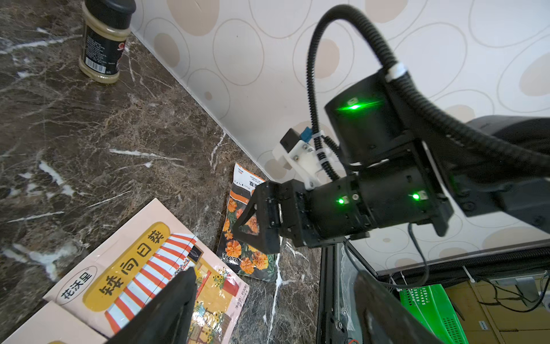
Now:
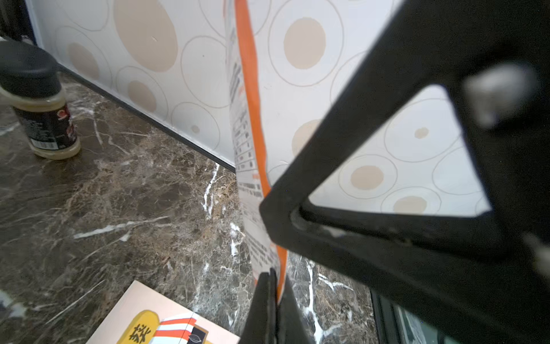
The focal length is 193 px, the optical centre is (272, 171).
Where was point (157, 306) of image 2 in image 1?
[169, 222]
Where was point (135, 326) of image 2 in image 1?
[152, 230]
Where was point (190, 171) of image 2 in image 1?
[203, 130]
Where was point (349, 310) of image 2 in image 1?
[303, 274]
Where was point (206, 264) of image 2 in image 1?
[207, 206]
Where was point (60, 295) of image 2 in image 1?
[98, 190]
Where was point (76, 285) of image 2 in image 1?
[110, 187]
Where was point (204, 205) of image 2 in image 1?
[210, 161]
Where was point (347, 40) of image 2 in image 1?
[354, 68]
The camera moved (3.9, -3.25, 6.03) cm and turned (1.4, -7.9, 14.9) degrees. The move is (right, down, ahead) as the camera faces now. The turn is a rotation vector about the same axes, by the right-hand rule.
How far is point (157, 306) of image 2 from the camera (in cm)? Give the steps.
Match in image 1: (169, 222)
Lens distortion: small, but non-square pixels can throw off triangulation
Depth by eye ~ 18.8 cm
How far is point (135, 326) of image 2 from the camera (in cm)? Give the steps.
Match in image 1: (152, 230)
Lens distortion: small, but non-square pixels can throw off triangulation
Depth by eye ~ 17.3 cm
